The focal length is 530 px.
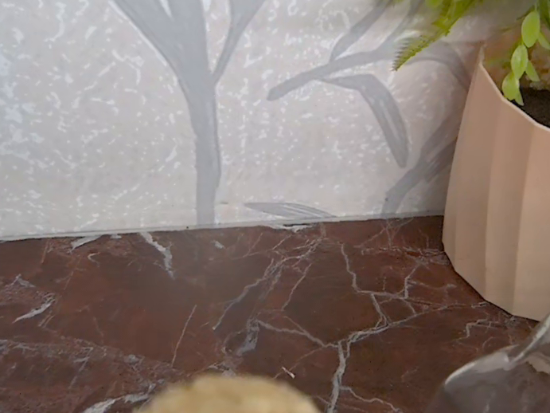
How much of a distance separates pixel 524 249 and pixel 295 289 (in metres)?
0.190

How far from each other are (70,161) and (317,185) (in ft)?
0.819

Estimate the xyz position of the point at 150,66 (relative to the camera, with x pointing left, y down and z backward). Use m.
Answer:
(0.108, -0.112, -0.449)

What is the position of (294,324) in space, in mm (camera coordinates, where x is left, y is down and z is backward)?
(-14, 95, -471)

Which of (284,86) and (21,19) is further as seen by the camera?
(284,86)

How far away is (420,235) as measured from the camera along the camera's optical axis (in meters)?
0.565

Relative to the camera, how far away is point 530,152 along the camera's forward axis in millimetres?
395

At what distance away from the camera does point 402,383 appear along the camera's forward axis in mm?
443

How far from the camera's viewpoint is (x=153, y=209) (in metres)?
0.541

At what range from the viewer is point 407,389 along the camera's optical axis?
17.30 inches

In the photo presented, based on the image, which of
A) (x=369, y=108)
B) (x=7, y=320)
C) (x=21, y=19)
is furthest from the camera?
(x=369, y=108)

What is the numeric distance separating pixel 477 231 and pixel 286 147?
0.186 metres

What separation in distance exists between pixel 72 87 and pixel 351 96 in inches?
9.97

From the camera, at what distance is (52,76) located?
1.427 feet

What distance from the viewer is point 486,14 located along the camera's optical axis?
1.594 feet

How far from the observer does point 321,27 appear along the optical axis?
461 mm

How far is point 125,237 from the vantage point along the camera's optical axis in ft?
1.701

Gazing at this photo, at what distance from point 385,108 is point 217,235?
20.1cm

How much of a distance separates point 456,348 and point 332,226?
0.521 ft

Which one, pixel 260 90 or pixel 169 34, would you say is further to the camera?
pixel 260 90

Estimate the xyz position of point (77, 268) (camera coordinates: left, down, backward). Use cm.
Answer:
(18.5, 5.3, -48.6)

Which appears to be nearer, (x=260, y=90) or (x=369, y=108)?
(x=260, y=90)

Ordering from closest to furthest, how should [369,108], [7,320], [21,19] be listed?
[21,19], [7,320], [369,108]
